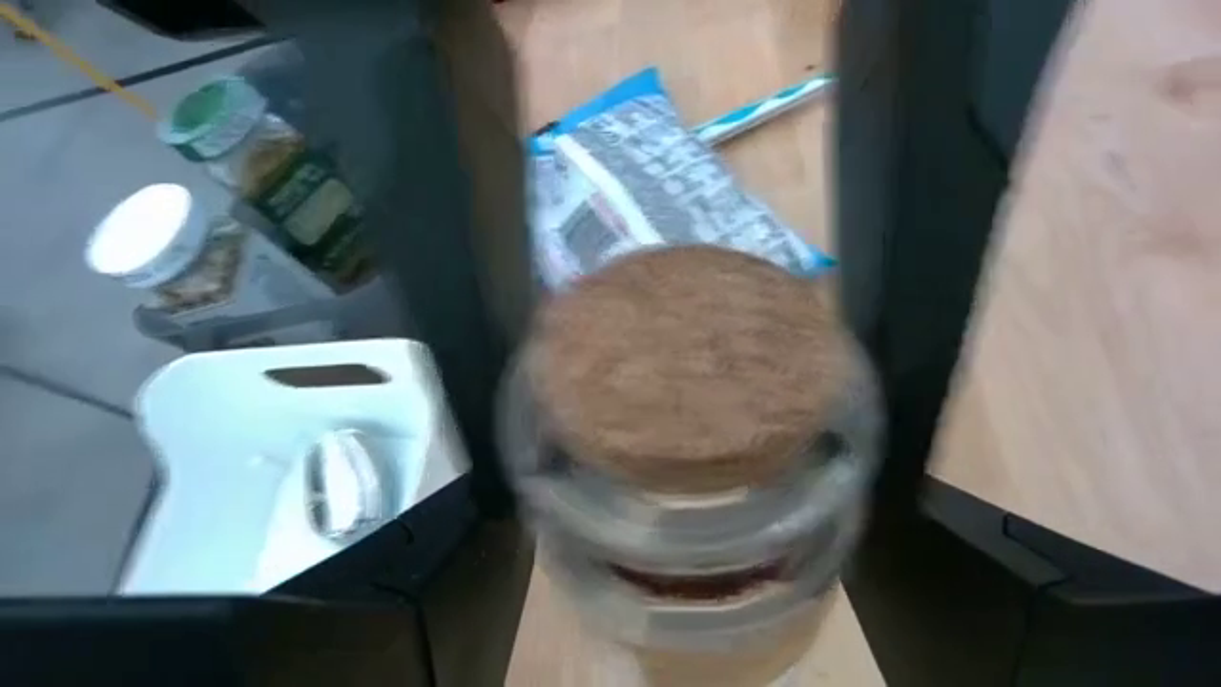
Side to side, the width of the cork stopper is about 0.031 m.
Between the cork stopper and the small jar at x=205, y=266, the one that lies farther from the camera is the small jar.
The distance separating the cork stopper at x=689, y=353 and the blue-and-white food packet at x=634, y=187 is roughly 0.222 m.
